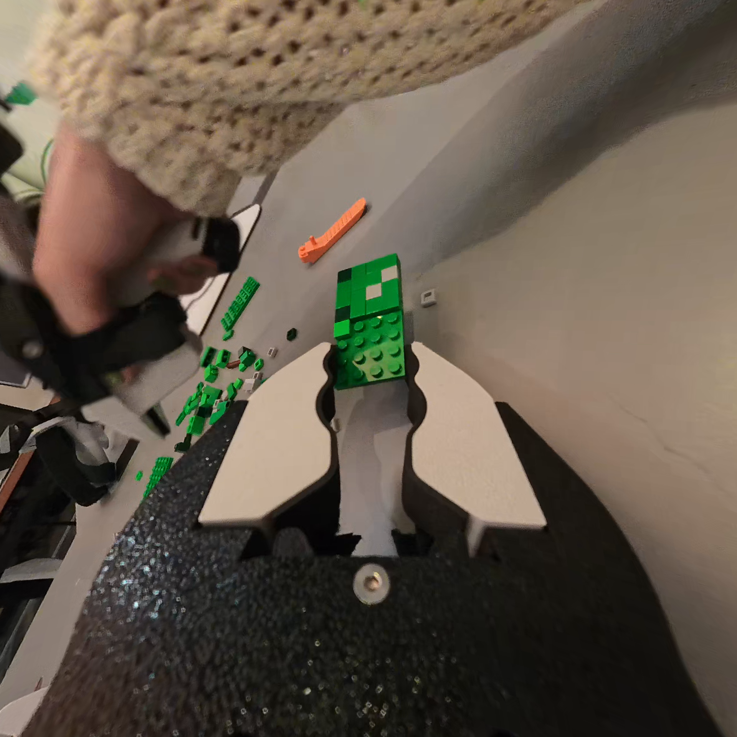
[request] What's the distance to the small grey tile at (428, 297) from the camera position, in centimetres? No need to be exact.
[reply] 17 cm from the camera.
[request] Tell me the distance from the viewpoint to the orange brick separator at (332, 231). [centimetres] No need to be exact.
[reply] Maybe 26 cm.
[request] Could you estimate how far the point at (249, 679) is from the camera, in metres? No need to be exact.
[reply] 0.04 m.
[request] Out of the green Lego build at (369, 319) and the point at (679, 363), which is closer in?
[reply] It's the point at (679, 363).
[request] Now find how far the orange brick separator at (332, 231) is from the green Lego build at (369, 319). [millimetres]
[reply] Straight line: 154 mm.
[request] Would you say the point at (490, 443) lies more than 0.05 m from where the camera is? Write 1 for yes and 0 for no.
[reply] 1
